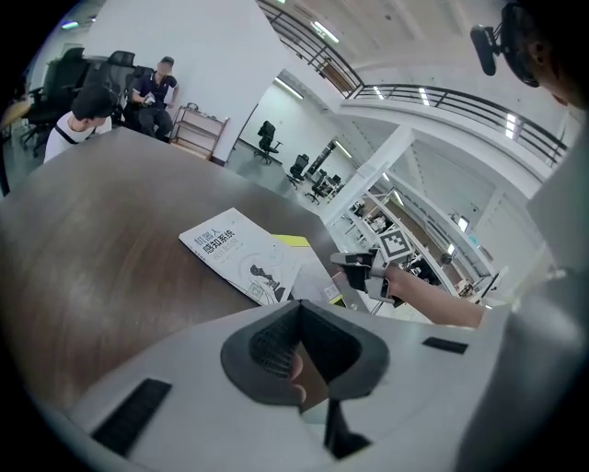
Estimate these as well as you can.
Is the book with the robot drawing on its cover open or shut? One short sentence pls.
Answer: The book is shut.
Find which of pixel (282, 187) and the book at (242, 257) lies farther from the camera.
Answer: Pixel (282, 187)
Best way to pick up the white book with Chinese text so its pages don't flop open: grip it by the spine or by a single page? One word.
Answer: Spine
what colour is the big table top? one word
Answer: Brown
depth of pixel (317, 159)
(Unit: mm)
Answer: 5009 mm
